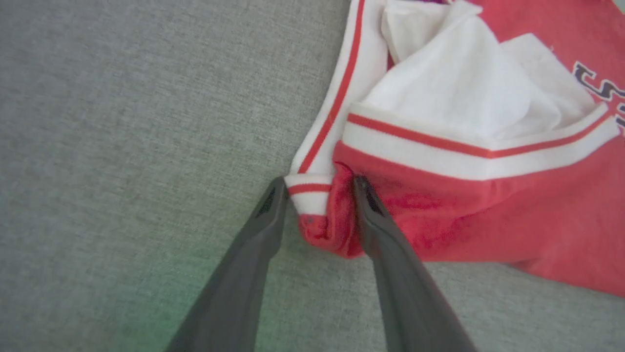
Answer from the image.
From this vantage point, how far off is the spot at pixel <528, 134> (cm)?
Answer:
11.6 centimeters
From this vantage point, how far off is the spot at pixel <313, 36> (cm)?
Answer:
12.1 centimeters
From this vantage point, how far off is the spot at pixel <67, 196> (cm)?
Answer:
8.9 centimeters
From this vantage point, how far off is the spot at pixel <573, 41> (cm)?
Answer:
14.5 centimeters
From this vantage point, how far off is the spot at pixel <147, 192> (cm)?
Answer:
9.4 centimeters
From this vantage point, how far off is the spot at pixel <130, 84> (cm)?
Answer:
10.2 centimeters
